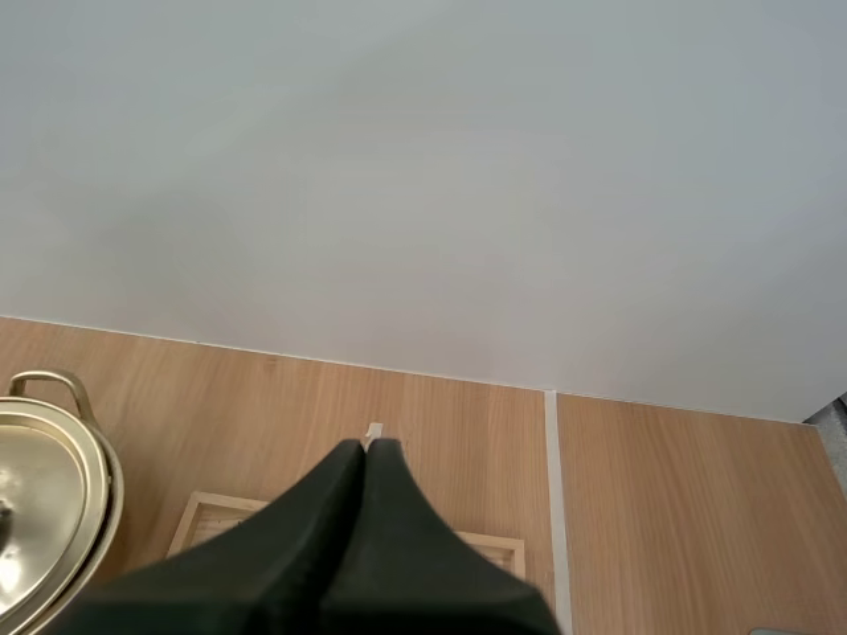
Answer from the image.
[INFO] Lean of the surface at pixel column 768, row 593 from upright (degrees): 90
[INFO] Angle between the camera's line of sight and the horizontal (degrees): 52
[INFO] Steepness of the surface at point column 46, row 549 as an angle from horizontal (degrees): 9
